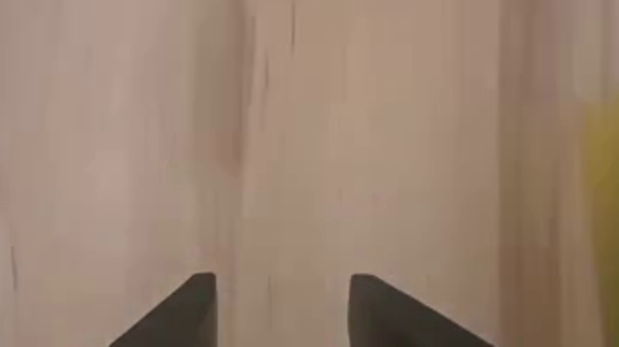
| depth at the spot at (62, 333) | 22 cm. |
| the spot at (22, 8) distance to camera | 23 cm. |
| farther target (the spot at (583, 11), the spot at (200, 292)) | The spot at (583, 11). |
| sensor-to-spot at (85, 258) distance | 22 cm. |
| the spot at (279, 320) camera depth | 24 cm. |
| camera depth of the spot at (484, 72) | 27 cm. |
